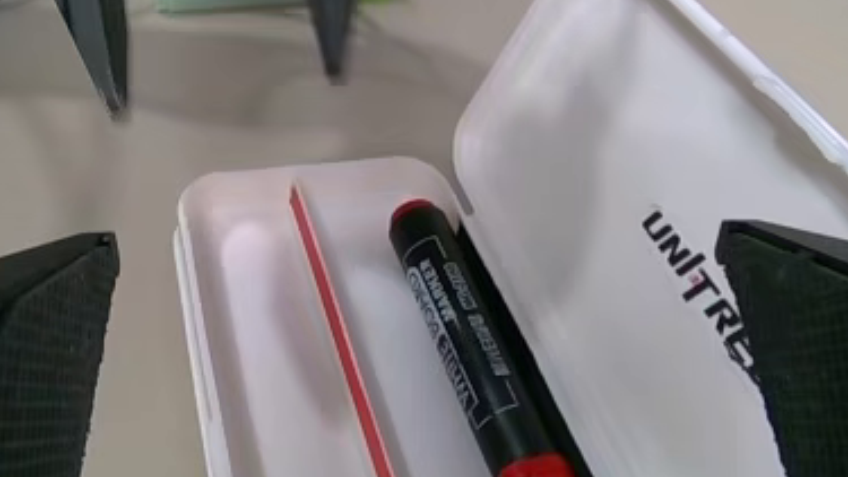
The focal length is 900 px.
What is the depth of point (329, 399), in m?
0.241
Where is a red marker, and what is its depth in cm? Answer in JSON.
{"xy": [500, 401], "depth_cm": 22.0}
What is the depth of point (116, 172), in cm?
30.2
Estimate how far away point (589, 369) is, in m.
0.220
